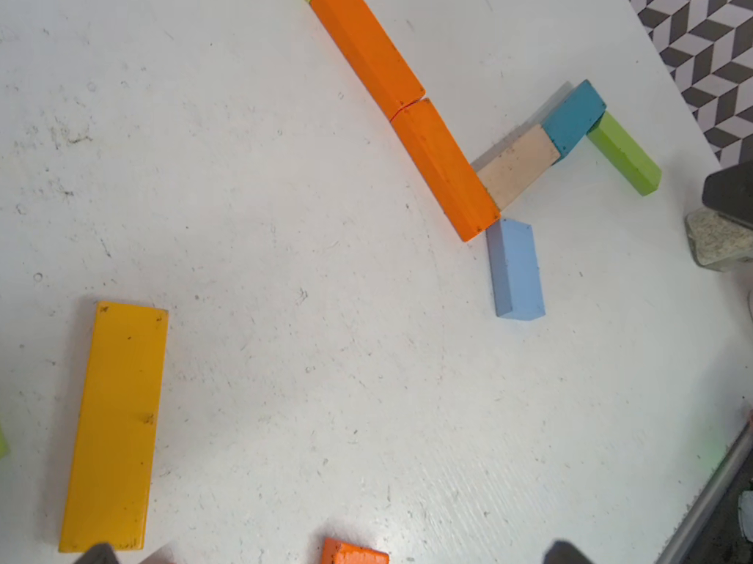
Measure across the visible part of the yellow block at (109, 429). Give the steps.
Physical size: about 2.9 cm
Endpoints: (78, 425), (154, 437)
Size in pixels = sqrt((154 - 78)^2 + (437 - 425)^2) = 77 px
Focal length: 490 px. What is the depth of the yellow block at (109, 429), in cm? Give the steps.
Distance = focal length * physical size / size in pixels = 490 * 2.9 / 77 = 18.5 cm
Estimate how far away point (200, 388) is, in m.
0.227
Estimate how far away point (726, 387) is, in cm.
39.8
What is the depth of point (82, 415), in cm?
19.2
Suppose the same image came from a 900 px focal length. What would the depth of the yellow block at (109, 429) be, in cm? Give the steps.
Distance = focal length * physical size / size in pixels = 900 * 2.9 / 77 = 33.9 cm
